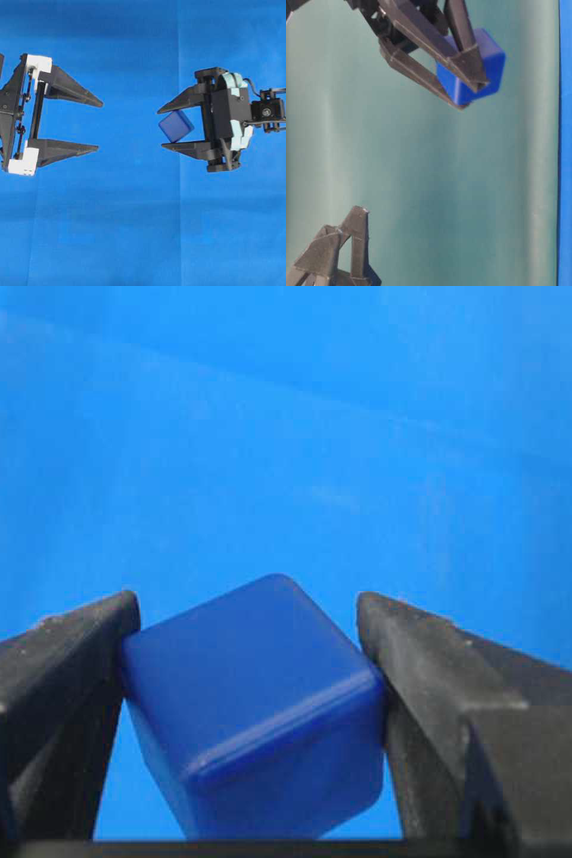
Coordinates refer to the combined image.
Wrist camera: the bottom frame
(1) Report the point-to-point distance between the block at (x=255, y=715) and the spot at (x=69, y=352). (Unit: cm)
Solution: roughly 34.7 cm
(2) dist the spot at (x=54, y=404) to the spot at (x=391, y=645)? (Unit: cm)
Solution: Around 31.9 cm, point to point.
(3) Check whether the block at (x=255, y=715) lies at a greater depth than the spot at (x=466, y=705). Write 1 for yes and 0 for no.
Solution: 1
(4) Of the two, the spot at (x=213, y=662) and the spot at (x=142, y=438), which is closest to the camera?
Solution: The spot at (x=213, y=662) is nearer the lens.
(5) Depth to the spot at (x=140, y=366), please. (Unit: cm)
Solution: Its depth is about 43.0 cm.
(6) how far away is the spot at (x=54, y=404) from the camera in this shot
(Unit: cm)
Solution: Depth: 40.6 cm.
